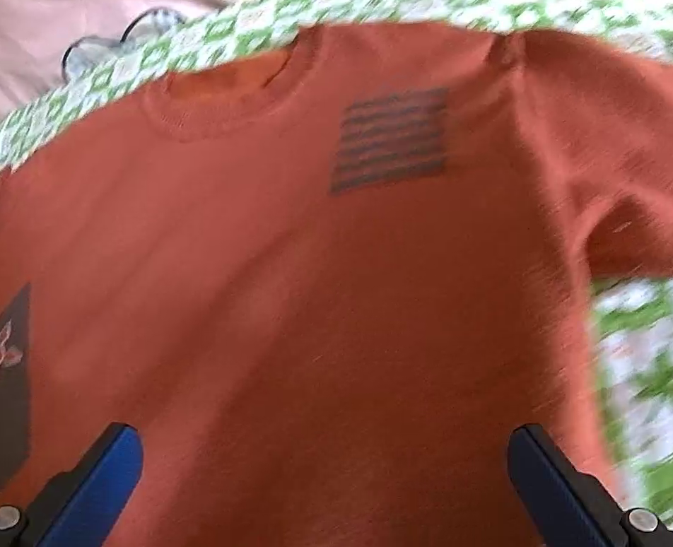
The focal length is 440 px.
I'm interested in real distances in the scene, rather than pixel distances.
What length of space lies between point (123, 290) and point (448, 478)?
0.694ft

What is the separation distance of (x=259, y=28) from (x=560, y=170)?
0.343 meters

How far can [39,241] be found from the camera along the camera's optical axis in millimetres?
306

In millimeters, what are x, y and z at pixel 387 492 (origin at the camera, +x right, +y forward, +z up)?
(17, 128, -71)

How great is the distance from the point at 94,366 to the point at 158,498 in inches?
3.76

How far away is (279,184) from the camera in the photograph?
0.256 meters

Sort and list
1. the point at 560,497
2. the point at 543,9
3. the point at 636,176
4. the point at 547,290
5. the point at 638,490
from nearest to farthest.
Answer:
the point at 560,497, the point at 638,490, the point at 547,290, the point at 636,176, the point at 543,9

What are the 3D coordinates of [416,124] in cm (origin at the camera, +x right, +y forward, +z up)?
(4.7, 24.2, 8.7)

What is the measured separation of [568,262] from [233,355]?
5.72 inches

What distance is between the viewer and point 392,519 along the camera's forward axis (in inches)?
4.80

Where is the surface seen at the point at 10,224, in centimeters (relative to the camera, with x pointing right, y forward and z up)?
(-31.7, 33.7, 5.4)

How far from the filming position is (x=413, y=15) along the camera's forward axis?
31.2 centimetres

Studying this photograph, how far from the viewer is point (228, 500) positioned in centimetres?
14.5

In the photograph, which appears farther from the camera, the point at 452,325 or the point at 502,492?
the point at 452,325

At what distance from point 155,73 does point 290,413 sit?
404 mm

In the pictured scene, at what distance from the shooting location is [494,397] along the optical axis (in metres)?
0.133

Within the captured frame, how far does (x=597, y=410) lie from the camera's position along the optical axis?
0.115 m

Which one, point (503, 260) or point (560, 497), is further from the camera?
point (503, 260)

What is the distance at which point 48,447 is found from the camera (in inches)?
7.34

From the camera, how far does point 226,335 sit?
7.88 inches

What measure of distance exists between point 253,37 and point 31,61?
1.178ft

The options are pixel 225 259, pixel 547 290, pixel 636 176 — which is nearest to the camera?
pixel 547 290

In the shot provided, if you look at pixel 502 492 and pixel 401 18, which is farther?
pixel 401 18
